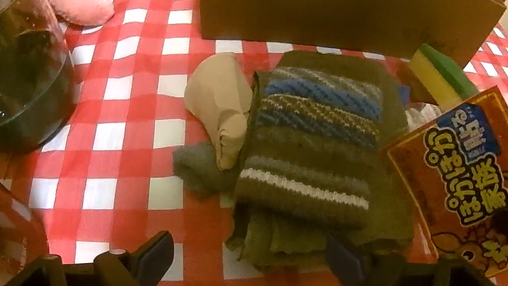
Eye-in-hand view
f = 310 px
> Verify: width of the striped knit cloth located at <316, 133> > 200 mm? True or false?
false
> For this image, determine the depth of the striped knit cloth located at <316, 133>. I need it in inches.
8.2 in
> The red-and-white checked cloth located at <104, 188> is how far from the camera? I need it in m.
0.234 m
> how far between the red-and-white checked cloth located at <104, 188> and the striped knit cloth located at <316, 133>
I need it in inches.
6.7 in
